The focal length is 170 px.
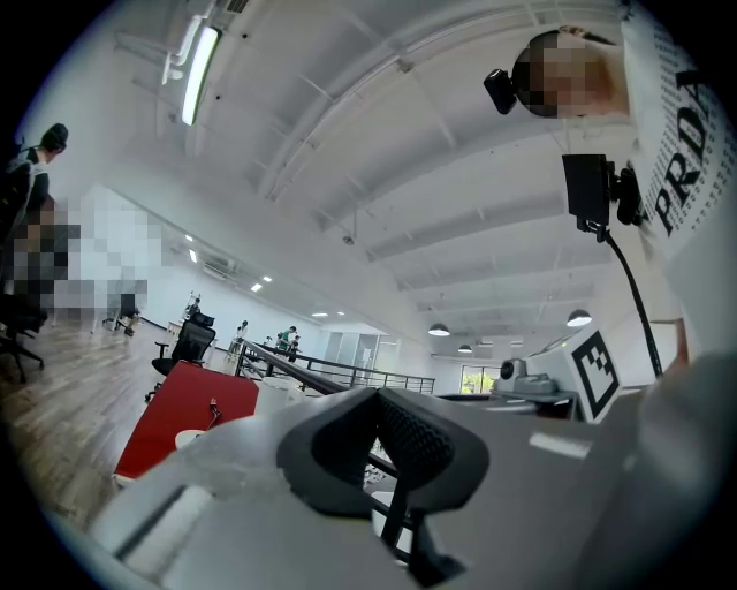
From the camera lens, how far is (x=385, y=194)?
2.224m

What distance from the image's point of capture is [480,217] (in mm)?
2401

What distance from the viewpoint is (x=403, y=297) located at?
5173 mm

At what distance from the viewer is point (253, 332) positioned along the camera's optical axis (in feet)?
16.885

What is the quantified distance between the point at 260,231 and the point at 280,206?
0.600 meters

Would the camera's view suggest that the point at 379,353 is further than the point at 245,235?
Yes

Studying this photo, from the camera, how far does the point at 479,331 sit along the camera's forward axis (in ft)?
18.054

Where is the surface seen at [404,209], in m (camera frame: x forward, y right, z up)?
(2.634, 0.545, 1.469)

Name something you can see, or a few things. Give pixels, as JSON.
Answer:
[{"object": "table", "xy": [189, 402]}]

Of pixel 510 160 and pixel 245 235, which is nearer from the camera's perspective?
pixel 510 160

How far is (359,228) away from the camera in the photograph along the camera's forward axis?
127.28 inches

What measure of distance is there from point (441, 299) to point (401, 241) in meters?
2.515

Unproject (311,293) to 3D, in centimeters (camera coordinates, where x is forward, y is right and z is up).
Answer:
(325.7, -115.6, 10.8)

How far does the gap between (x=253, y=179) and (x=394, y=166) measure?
219.8cm

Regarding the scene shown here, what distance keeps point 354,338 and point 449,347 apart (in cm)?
340.0

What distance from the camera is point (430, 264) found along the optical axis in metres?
3.843

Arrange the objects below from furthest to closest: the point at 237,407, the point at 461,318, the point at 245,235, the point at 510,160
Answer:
the point at 461,318, the point at 245,235, the point at 510,160, the point at 237,407

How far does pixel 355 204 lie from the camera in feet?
8.490
